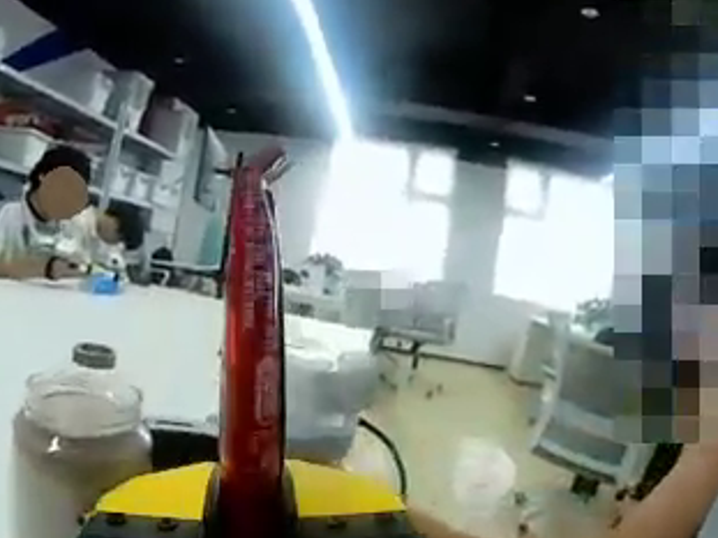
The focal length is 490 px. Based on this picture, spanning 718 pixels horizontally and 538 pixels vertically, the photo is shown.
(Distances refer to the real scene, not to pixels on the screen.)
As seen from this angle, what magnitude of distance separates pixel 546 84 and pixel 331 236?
2.719 meters

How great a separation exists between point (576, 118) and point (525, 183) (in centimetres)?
112.5

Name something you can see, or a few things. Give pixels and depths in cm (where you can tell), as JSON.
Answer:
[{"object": "clear glass jar", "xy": [77, 460]}, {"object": "red coffee pouch", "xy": [248, 375], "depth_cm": 9.7}]

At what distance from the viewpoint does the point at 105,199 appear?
11.041 ft

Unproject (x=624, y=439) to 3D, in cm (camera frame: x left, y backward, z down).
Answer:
(-119.3, -181.9, 74.3)

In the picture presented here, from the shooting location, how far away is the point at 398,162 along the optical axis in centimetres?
521.3

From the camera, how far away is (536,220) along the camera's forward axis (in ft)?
16.627

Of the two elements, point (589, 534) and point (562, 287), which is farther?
point (562, 287)

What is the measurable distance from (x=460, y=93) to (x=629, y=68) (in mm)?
1595

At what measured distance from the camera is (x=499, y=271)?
5.077 meters

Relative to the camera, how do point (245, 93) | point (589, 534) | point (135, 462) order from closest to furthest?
point (135, 462) < point (589, 534) < point (245, 93)

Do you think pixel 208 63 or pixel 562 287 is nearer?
pixel 208 63

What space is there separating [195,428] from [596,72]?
377.4 cm

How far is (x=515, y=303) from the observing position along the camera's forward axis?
16.534 ft

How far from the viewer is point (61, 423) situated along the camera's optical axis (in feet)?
0.606

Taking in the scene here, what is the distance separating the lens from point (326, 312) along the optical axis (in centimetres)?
359.7

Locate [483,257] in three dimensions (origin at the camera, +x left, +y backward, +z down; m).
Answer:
(-1.338, -5.105, -0.111)

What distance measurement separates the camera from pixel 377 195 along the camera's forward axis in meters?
5.207
